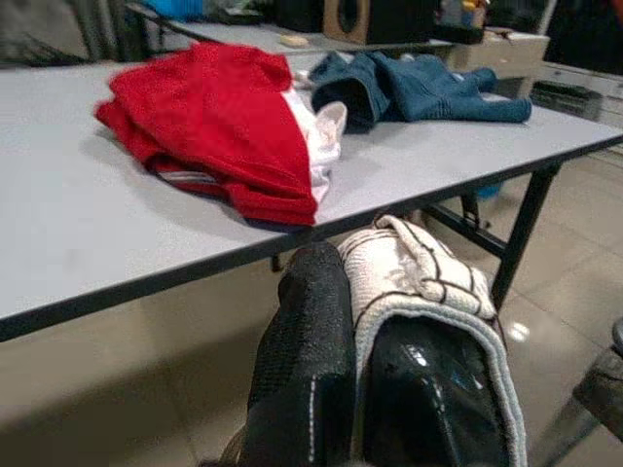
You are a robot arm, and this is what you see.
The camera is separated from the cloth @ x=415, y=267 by seven centimetres.
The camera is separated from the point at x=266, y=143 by thirty-three centimetres.
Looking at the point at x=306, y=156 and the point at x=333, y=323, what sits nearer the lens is the point at x=333, y=323.
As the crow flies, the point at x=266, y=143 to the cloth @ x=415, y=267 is twenty-eight centimetres.
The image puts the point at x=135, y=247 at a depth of twenty-eight centimetres.
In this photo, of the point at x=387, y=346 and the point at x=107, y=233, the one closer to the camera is the point at x=387, y=346.
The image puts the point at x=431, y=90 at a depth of fifty-seven centimetres.
